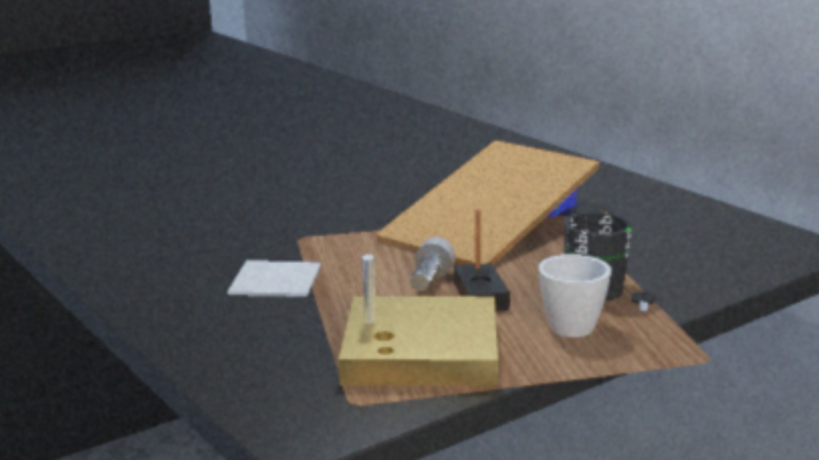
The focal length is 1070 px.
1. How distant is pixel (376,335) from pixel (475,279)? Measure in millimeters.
159
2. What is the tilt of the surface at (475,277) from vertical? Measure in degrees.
89
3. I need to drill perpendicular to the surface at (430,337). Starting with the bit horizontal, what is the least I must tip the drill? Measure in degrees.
90
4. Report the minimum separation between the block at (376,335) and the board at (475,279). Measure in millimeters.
14
